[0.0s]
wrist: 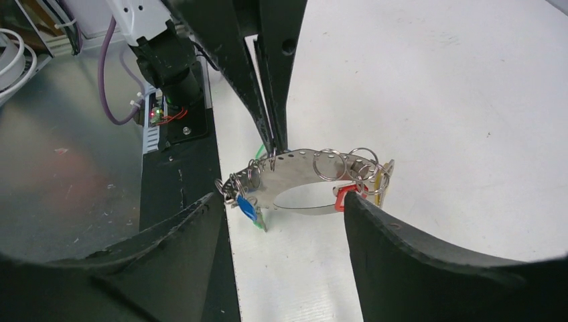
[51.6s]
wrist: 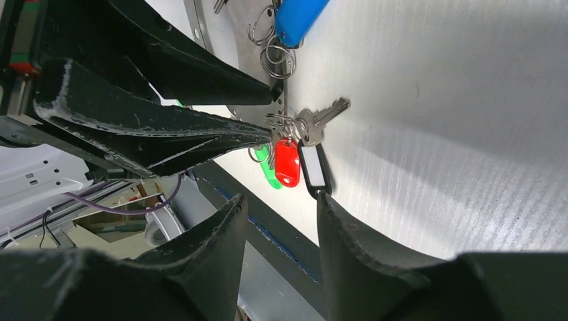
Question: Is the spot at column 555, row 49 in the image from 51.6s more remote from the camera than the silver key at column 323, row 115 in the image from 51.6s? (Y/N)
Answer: N

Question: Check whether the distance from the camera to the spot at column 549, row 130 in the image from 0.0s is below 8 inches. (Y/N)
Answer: N

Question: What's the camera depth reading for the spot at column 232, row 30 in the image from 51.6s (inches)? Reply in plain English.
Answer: The camera is 8.6 inches from the spot at column 232, row 30 in the image from 51.6s.

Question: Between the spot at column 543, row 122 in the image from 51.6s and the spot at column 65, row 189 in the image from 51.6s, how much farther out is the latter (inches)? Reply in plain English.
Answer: 13.6 inches more distance.

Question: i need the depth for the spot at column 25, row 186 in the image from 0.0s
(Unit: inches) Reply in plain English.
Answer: 18.8 inches, roughly.

